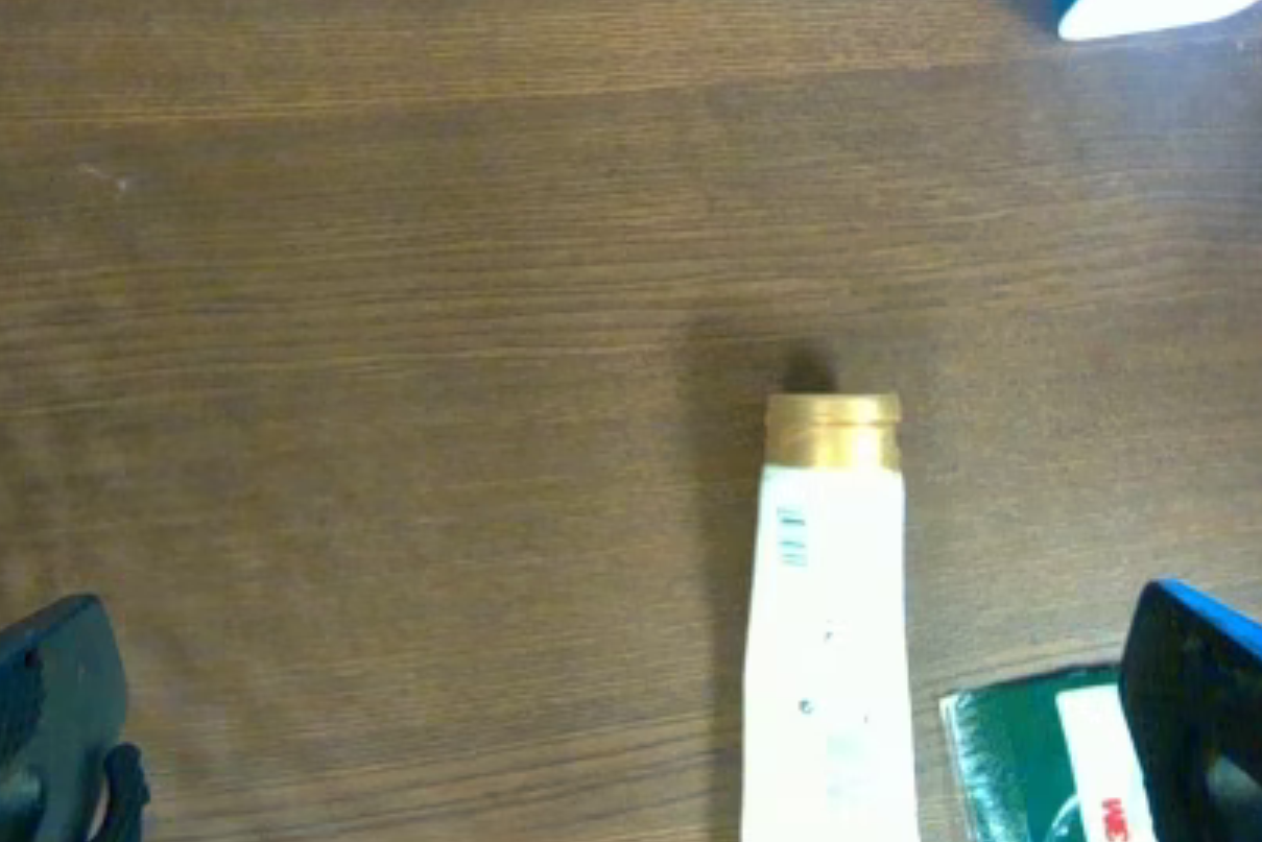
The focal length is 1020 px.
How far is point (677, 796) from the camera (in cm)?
37.6
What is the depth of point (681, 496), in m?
0.390
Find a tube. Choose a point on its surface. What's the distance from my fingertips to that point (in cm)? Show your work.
Where the fingertips would meet: at (620, 646), depth ≈ 9.5 cm
Tube: at (831, 771), depth ≈ 35.2 cm
Forward = object depth - fingertip depth = 35.2 - 9.5 = 25.7 cm
Right of the fingertips ≈ 7.1 cm
Down from the fingertips ≈ 13.5 cm
Distance = √(forward² + right² + down²) = √(25.7² + 7.1² + 13.5²) = 29.9 cm
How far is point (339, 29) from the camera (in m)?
0.404
